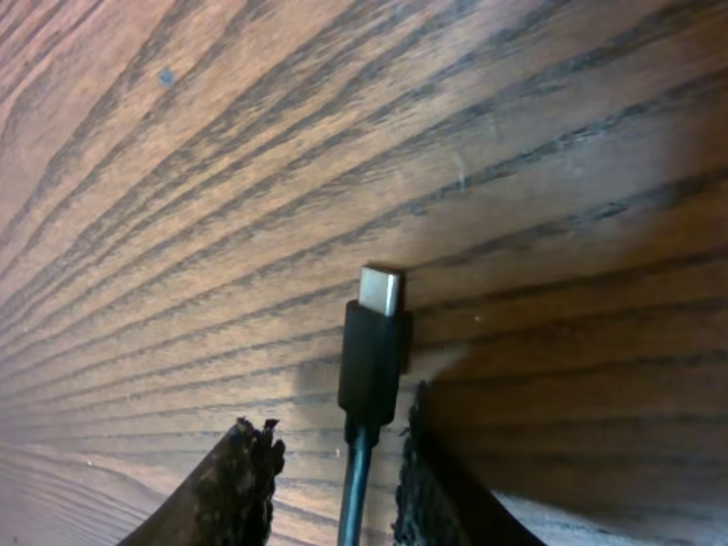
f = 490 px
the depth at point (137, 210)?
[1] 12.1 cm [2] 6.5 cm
[1] 12.1 cm
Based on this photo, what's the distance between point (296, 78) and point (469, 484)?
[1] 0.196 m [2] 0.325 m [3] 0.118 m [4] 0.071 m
[4] 0.071 m
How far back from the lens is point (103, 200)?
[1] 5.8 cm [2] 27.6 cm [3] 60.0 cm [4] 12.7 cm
[4] 12.7 cm
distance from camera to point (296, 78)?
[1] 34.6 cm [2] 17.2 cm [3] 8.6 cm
[3] 8.6 cm
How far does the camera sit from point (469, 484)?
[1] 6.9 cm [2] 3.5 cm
[1] 6.9 cm
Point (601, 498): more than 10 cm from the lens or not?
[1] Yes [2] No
[2] No
